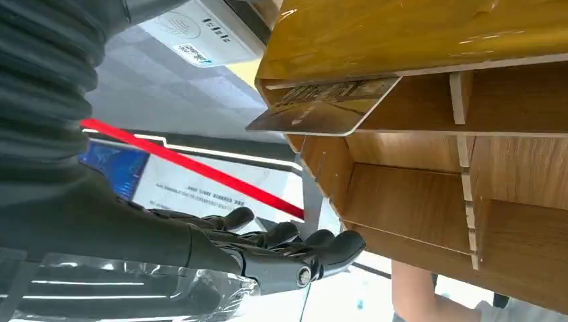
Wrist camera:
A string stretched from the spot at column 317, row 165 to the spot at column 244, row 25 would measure 111 millimeters.
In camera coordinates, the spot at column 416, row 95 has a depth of 146 millimeters.
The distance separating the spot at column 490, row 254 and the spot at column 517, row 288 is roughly 24 millimeters.
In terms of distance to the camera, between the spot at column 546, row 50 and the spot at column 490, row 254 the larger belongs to the spot at column 490, row 254.
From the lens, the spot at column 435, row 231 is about 204 millimeters away.
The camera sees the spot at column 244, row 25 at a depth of 200 millimeters.
